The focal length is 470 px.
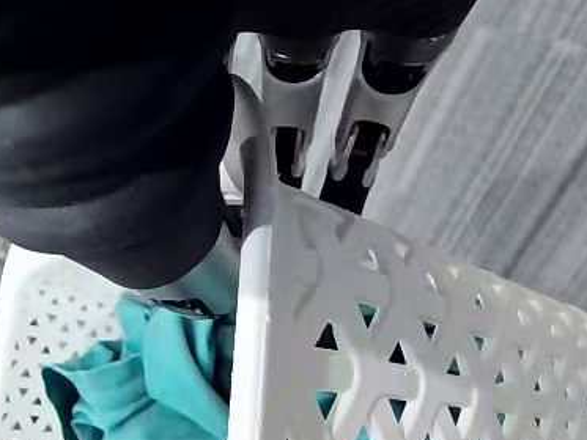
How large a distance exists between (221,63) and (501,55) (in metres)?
0.753

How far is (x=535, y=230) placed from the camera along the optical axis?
67.5cm

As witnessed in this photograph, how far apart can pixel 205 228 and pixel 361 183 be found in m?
0.091

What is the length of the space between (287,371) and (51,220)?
2.03 inches

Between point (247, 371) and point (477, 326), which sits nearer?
point (247, 371)

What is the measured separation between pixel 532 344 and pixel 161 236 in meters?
0.147

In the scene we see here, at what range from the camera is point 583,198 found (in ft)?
2.124

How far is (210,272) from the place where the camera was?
9.4cm

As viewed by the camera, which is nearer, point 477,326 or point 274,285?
point 274,285

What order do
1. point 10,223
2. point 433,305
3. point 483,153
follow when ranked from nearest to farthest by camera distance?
point 10,223
point 433,305
point 483,153

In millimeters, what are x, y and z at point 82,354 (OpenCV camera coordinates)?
(-104, 67, 219)

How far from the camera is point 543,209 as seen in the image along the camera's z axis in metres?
0.672

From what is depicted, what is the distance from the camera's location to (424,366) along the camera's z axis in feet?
0.413

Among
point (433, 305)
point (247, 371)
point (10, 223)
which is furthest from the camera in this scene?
point (433, 305)

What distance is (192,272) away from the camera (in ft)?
0.290

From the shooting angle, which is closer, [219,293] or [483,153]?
[219,293]

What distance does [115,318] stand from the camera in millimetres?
229

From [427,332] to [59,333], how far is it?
0.174 meters

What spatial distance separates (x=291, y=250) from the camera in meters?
0.096

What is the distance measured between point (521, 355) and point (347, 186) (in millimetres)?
78

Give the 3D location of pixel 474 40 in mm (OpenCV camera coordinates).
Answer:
(245, -246, 762)

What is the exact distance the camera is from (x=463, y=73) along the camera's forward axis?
30.13 inches

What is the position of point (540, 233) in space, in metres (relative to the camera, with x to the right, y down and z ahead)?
(0.305, 0.021, 0.670)
